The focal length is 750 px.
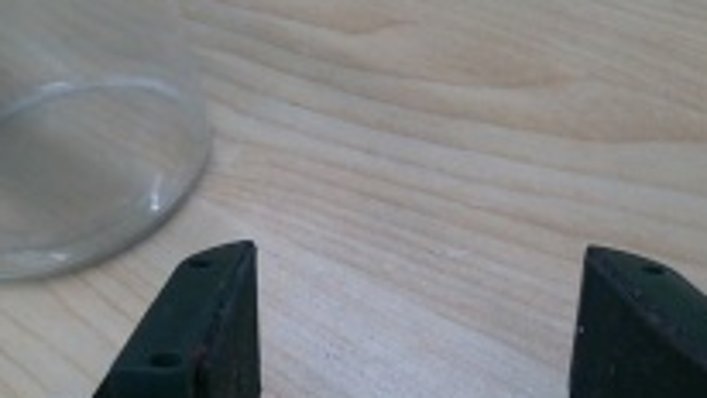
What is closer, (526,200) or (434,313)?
(434,313)

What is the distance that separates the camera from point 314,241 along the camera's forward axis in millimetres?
164

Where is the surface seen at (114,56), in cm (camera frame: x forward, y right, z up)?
(14.2, -4.4, 2.6)

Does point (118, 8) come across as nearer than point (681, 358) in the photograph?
No

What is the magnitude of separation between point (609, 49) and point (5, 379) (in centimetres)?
16.8

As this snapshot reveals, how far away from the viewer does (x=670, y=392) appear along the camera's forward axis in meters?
0.08

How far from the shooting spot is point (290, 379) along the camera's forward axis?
5.47 inches

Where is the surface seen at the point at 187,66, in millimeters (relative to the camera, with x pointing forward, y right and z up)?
(167, -36, 28)

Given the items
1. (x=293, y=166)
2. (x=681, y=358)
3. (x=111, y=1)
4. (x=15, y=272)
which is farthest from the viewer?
(x=293, y=166)

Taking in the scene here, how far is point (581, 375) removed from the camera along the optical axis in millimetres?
100

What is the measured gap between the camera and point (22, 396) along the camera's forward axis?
0.14 meters

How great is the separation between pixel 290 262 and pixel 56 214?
4.8 cm

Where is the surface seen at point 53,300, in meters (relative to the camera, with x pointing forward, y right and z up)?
(0.157, -0.064, -0.022)

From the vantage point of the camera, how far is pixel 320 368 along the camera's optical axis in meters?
0.14

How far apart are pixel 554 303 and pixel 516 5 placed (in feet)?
0.35

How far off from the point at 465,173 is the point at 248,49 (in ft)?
0.26

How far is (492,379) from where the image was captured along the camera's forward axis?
136 millimetres

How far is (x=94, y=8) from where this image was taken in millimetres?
134

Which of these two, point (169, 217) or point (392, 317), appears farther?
point (169, 217)

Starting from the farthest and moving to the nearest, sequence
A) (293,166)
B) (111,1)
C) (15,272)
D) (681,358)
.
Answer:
(293,166), (15,272), (111,1), (681,358)

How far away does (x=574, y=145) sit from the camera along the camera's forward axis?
179mm

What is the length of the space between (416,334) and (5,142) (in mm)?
85

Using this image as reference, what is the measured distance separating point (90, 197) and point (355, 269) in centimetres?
5.6
